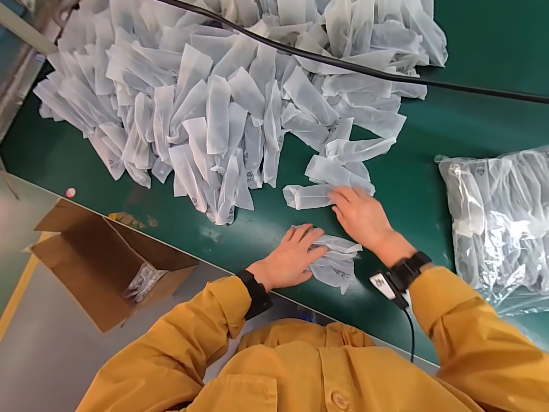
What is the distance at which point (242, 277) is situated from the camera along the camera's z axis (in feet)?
1.328

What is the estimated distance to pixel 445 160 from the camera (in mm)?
487

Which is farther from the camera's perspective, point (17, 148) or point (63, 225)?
point (63, 225)

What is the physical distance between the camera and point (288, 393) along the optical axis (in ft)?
0.616

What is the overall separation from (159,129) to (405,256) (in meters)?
0.537

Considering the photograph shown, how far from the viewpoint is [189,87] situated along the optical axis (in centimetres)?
46.7

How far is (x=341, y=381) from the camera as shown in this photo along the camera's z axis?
20.5 centimetres

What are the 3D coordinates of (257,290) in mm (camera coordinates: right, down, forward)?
(-30, 146, 402)

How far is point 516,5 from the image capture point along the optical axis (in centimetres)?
52.9

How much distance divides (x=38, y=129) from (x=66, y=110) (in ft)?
0.510

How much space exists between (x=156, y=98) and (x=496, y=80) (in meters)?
0.840

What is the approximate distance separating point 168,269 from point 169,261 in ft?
0.114

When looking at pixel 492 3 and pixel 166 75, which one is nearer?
pixel 166 75

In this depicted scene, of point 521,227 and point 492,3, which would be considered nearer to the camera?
point 521,227

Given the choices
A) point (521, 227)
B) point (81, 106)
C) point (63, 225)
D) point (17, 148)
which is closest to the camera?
point (521, 227)

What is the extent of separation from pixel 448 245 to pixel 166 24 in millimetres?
748

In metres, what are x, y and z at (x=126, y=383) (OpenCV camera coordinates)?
(-0.151, 0.181, 0.237)

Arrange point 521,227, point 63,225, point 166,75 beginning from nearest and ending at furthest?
1. point 521,227
2. point 166,75
3. point 63,225

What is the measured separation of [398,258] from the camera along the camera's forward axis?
14.86 inches

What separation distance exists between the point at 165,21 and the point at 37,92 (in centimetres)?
38.3

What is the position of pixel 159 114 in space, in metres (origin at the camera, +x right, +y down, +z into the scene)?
(-0.243, -0.194, 0.493)

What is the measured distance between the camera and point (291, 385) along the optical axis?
19.4cm

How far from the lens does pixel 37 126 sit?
640mm
